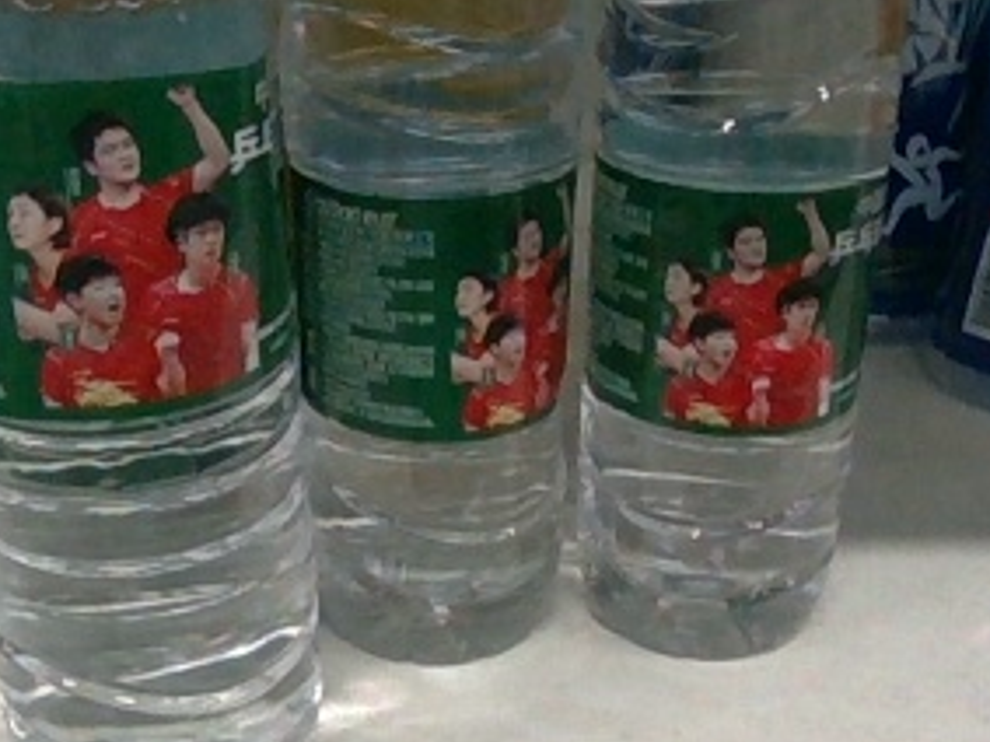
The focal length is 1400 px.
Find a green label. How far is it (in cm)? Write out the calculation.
Pixel: (435, 299)
Edge pixels: (435, 201), (435, 439)
Apparent span = 439 - 201 = 238 px
True span ≈ 5.1 cm
Depth = focal length × true span / apparent span = 1400 × 5.1 / 238 = 30.0 cm
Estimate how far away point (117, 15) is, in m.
0.199
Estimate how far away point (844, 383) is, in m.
0.306
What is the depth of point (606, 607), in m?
0.343
